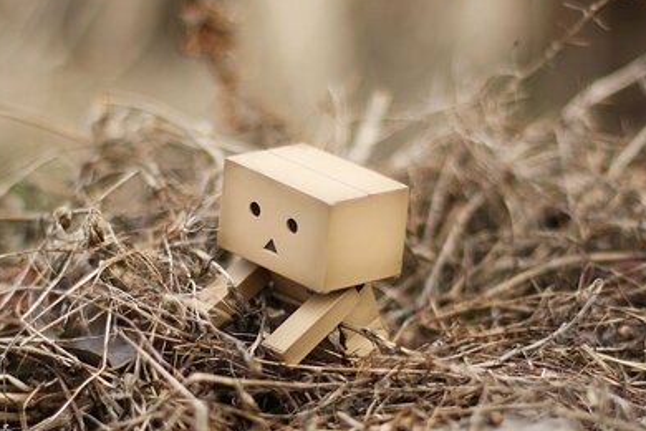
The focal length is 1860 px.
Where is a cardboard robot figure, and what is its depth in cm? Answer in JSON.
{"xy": [308, 244], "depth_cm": 51.1}
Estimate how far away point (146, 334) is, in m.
0.503
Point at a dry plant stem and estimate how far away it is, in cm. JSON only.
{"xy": [626, 77], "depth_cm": 72.3}
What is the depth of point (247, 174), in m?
0.523
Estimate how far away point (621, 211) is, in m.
0.633
